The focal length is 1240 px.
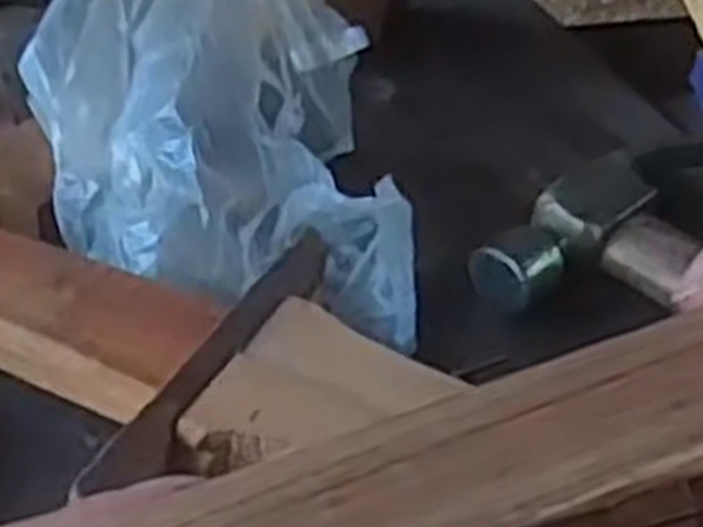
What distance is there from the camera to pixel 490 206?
47.0cm

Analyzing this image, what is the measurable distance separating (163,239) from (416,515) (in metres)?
0.221

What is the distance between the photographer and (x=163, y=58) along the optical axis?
1.388ft

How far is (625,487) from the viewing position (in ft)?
0.639

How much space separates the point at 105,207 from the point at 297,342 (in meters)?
0.096

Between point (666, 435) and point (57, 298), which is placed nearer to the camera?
point (666, 435)

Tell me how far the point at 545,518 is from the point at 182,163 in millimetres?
242

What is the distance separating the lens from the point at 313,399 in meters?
0.343

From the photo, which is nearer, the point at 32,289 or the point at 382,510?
the point at 382,510

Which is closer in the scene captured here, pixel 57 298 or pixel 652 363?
pixel 652 363

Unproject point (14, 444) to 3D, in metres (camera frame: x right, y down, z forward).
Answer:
(-0.101, 0.055, 0.366)

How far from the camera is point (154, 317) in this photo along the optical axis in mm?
367

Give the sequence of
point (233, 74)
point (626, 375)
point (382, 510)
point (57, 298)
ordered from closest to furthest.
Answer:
point (382, 510) → point (626, 375) → point (57, 298) → point (233, 74)

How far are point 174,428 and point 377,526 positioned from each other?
148 millimetres

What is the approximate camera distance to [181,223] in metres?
0.397

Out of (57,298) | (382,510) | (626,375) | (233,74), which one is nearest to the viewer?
(382,510)

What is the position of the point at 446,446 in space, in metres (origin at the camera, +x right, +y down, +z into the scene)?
(0.015, 0.030, 0.203)

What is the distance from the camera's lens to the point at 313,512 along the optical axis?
192 millimetres

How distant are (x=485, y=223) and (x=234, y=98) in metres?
0.106

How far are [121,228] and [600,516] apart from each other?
250 millimetres

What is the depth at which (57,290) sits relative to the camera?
0.368 meters

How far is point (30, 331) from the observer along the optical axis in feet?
1.171

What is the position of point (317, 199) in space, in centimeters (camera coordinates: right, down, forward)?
(-1.1, -2.1, 39.9)
